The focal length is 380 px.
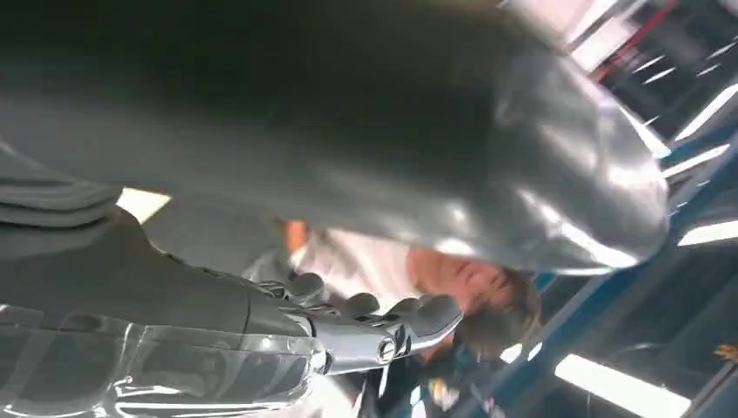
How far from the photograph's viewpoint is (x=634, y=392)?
2190 millimetres
